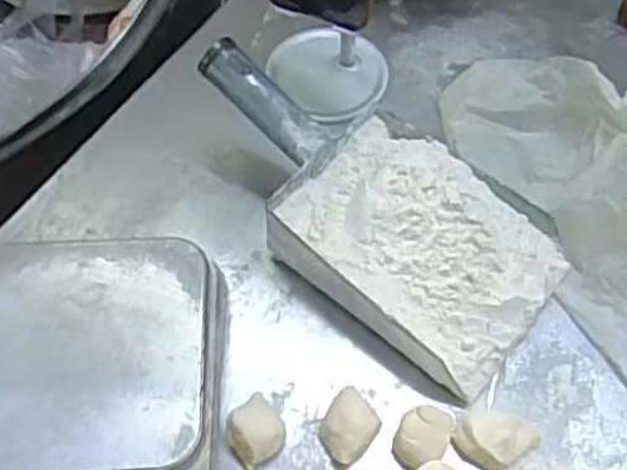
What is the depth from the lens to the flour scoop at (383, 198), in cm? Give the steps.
Edge pixels: (199, 63), (537, 315)
True size parallel to the image plane ≈ 28.2 cm
Size in the image = √((537 - 199)² + (315 - 63)²) = 422 px
Focal length ≈ 750 px
Depth = focal length × true size / size in the image = 750 × 28.2 / 422 = 50.1 cm
